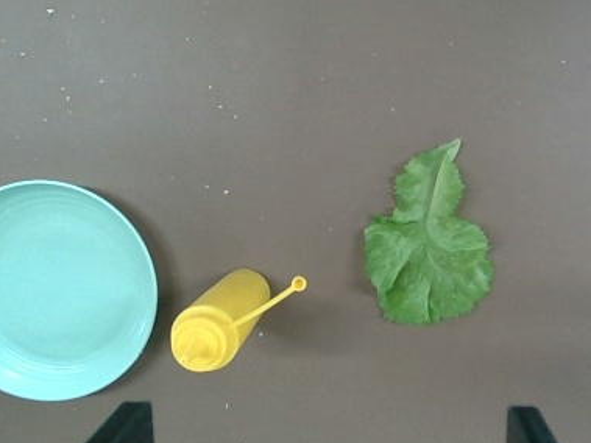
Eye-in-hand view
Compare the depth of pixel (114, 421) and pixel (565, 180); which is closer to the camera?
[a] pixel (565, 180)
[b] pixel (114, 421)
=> [b] pixel (114, 421)
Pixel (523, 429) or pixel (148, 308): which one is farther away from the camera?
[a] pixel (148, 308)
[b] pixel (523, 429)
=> [a] pixel (148, 308)
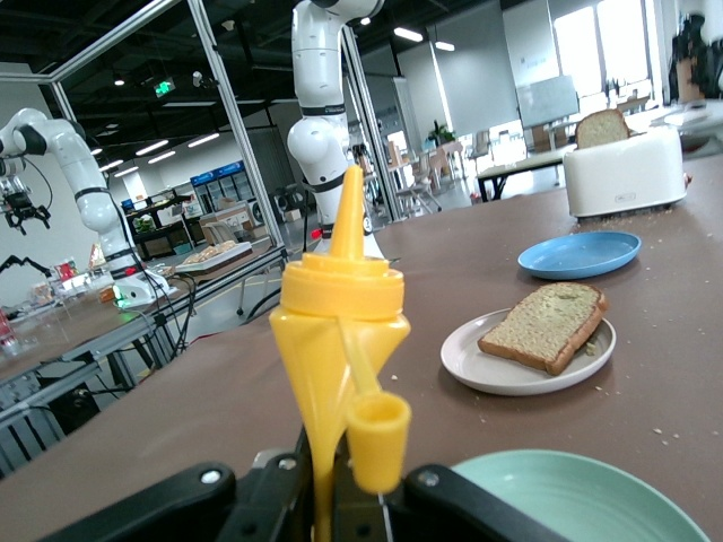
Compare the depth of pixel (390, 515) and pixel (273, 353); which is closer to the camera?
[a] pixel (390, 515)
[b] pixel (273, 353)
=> [a] pixel (390, 515)
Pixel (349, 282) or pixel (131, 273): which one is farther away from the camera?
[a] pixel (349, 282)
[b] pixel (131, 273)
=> [b] pixel (131, 273)
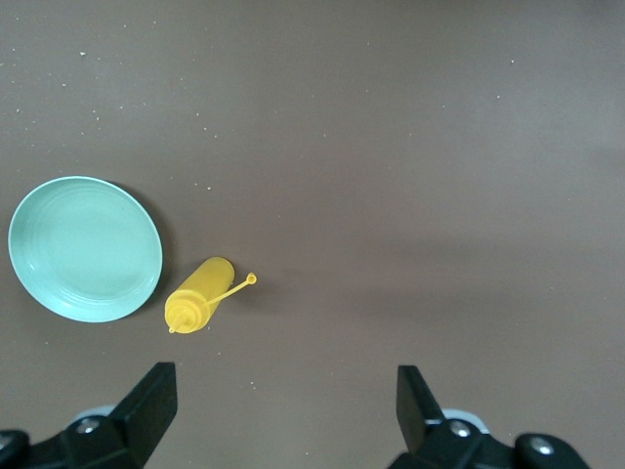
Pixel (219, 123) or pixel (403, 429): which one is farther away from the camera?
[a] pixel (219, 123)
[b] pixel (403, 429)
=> [a] pixel (219, 123)
